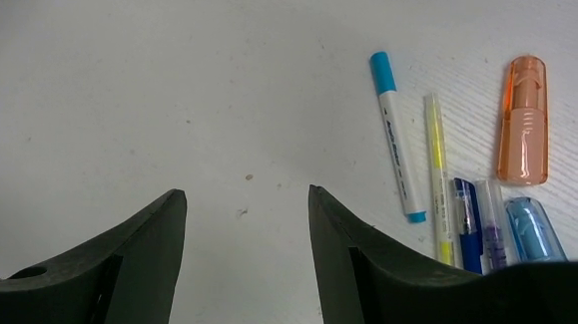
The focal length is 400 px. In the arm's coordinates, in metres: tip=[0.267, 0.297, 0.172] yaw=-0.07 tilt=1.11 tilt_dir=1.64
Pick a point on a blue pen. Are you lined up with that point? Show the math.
Blue pen: pixel (465, 202)
Going straight down, the gripper lands at: (307, 213)
Error right in the image ≈ 0.105 m
Error up in the image ≈ 0.004 m
Image right, in the arm's axes = (cos(yaw), sin(yaw)) = (cos(-0.07), sin(-0.07)) = (0.998, -0.070)
Image up, in the arm's axes = (-sin(yaw), cos(yaw)) = (0.070, 0.998)
Move = error right × image right + error up × image up = 0.105 × (0.998, -0.070) + 0.004 × (0.070, 0.998) = (0.105, -0.003) m
New position = tip + move = (0.267, 0.297) + (0.105, -0.003) = (0.372, 0.294) m
Length of the move = √(0.105² + (-0.003)²) = 0.105 m
Lined up (within 0.02 m)? 0.105 ≥ 0.02, so no
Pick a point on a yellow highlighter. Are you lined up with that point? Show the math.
Yellow highlighter: pixel (432, 108)
Going straight down, the gripper lands at: (307, 213)
Error right in the image ≈ 0.090 m
Error up in the image ≈ 0.069 m
Image right, in the arm's axes = (cos(yaw), sin(yaw)) = (cos(-0.07), sin(-0.07)) = (0.998, -0.070)
Image up, in the arm's axes = (-sin(yaw), cos(yaw)) = (0.070, 0.998)
Move = error right × image right + error up × image up = 0.090 × (0.998, -0.070) + 0.069 × (0.070, 0.998) = (0.095, 0.063) m
New position = tip + move = (0.267, 0.297) + (0.095, 0.063) = (0.362, 0.360) m
Length of the move = √(0.095² + 0.063²) = 0.114 m
Lined up (within 0.02 m)? 0.114 ≥ 0.02, so no
